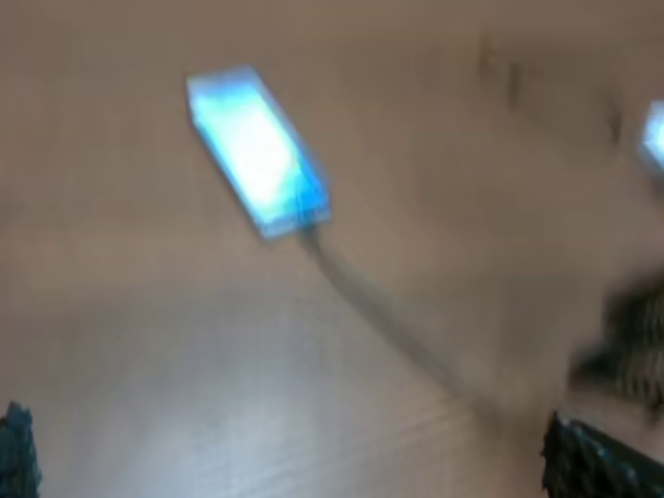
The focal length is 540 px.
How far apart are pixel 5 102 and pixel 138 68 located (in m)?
0.128

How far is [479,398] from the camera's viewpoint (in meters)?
0.416

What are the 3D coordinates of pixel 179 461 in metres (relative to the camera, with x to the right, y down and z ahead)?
(-0.095, 0.132, 0.325)

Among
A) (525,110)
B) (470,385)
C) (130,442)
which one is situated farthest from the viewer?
(525,110)

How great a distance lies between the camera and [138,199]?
1.394ft

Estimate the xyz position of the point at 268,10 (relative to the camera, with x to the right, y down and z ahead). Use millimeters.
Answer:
(-76, -283, 632)

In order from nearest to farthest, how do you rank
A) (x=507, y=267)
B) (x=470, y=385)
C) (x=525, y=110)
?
1. (x=470, y=385)
2. (x=507, y=267)
3. (x=525, y=110)

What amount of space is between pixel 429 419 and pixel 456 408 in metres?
0.025

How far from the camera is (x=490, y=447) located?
0.395 meters

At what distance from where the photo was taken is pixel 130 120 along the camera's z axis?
47.1 centimetres

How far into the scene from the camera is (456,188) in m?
0.545

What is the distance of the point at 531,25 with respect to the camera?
2.612ft

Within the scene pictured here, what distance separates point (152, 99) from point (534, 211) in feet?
1.298

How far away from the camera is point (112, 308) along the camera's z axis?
0.367 metres

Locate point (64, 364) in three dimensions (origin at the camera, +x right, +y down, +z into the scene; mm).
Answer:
(-175, 75, 336)

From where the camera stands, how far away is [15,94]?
450mm

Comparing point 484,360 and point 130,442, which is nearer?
point 130,442

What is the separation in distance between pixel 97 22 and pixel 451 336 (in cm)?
46.5

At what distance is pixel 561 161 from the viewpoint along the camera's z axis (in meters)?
0.623

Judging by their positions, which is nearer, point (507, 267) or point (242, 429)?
point (242, 429)

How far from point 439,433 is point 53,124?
40.1cm

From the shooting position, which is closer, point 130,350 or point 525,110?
point 130,350

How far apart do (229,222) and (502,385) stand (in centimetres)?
25.4
